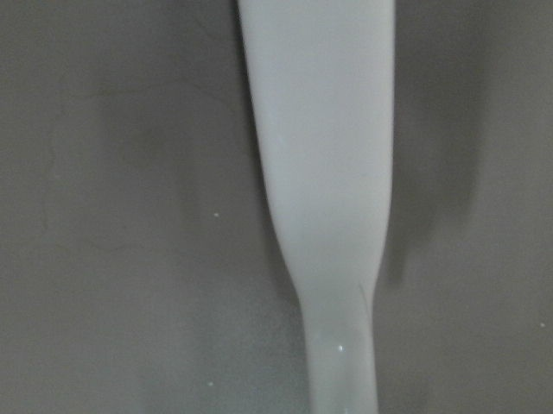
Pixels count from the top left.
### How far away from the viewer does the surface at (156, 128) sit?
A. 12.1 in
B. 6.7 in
B

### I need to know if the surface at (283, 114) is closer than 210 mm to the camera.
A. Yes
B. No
A

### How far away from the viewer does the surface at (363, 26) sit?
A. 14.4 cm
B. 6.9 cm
A

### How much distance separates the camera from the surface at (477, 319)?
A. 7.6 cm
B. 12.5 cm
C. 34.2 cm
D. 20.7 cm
D

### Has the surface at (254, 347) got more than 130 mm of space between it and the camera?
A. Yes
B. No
A

